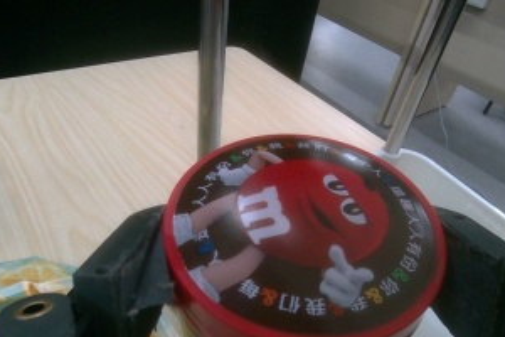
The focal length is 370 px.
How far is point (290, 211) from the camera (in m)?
0.082
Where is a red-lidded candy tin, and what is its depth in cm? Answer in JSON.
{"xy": [303, 245], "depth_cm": 7.6}
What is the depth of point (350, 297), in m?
0.069
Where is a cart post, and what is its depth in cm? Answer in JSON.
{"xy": [211, 76], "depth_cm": 16.4}
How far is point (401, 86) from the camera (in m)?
1.475
